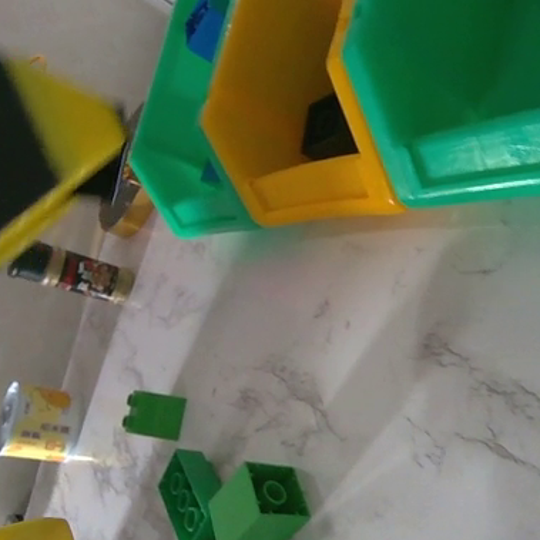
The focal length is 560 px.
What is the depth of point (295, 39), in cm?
32.8
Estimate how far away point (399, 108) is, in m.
0.220
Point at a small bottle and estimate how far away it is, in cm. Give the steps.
Pixel: (71, 270)
Edge pixels: (66, 289), (76, 254)
Size in the image = √((76 − 66)² + (289 − 254)²) = 36 px
True size ≈ 3.5 cm
Depth = focal length × true size / size in the image = 560 × 3.5 / 36 = 54.4 cm
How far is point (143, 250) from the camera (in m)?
0.564
